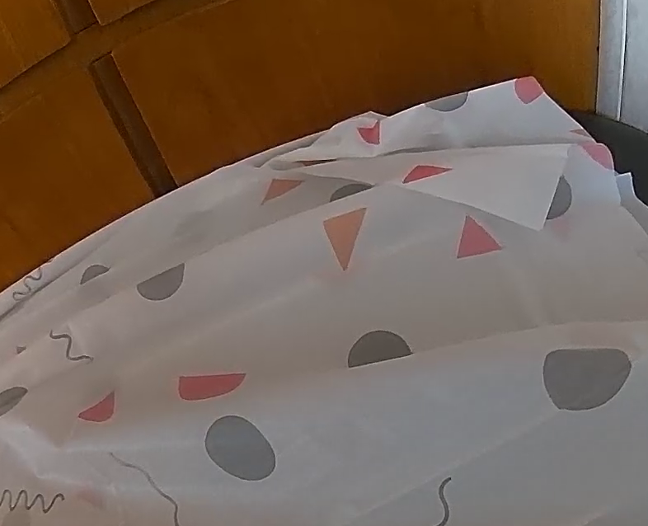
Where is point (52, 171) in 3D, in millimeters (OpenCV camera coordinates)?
(-203, -81, 342)

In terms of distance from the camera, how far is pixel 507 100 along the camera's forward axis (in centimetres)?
27.5

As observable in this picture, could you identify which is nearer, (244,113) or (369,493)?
(369,493)

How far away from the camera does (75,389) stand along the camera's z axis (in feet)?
0.88

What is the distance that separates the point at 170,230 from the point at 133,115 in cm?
9.3

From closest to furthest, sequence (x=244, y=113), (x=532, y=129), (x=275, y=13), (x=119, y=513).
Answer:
(x=119, y=513) < (x=532, y=129) < (x=275, y=13) < (x=244, y=113)

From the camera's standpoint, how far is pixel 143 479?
0.22 meters

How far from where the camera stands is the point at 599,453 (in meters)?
0.15

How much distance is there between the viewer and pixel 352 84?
1.232ft

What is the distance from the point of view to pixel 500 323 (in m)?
0.24

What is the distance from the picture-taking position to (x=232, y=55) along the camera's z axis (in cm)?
33.9

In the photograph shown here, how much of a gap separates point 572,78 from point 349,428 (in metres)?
0.40

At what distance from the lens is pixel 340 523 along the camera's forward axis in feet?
0.59

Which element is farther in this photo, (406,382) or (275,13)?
(275,13)

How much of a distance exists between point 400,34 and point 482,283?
8.55 inches

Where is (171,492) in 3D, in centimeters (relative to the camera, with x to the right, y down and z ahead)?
(-7.5, 10.2, 21.3)

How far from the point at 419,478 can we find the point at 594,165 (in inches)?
8.63

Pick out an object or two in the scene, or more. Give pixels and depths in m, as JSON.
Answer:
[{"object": "patterned tablecloth", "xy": [410, 410], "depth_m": 0.172}]
